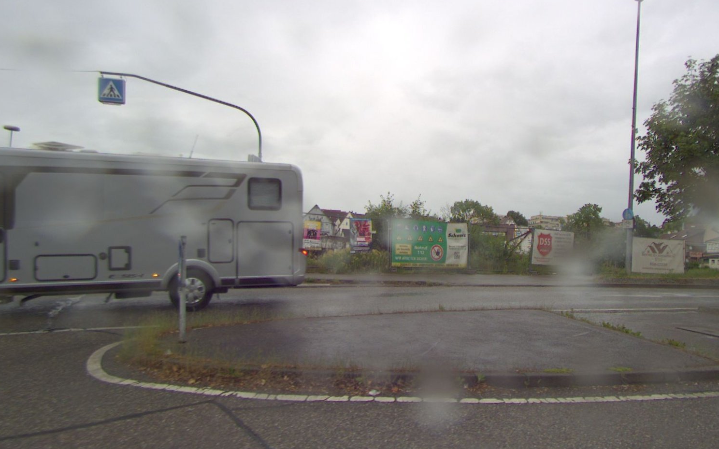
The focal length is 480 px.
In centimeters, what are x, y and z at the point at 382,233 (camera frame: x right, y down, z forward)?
(94, 37, 1920)

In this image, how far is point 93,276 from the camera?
799cm

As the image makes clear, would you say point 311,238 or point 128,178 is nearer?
point 128,178

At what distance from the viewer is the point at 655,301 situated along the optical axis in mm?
10136

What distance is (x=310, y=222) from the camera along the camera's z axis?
9.22 meters

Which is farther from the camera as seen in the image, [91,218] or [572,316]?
[91,218]

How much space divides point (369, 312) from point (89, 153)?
17.0ft

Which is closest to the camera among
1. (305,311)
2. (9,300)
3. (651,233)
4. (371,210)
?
(305,311)

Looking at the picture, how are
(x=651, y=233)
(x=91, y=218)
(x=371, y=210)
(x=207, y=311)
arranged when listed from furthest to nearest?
(x=651, y=233) > (x=371, y=210) > (x=91, y=218) > (x=207, y=311)

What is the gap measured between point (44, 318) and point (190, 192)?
2.88 metres

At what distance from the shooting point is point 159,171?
27.3 ft

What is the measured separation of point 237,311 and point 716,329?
292 inches

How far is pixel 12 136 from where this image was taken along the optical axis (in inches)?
298

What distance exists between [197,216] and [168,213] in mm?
463

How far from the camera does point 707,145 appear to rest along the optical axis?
1740 cm

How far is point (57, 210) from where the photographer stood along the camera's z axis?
785 centimetres

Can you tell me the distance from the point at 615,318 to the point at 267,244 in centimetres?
605

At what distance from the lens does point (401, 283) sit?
1254 centimetres

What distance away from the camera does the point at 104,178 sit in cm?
807

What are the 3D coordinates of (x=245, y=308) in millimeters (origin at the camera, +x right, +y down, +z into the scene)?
(-2022, 1441, 8541)

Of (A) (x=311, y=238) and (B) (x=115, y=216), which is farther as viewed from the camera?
(A) (x=311, y=238)

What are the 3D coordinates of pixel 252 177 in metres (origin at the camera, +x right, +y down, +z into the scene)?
(-1.94, -0.81, 8.83)

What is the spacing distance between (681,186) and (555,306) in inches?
485
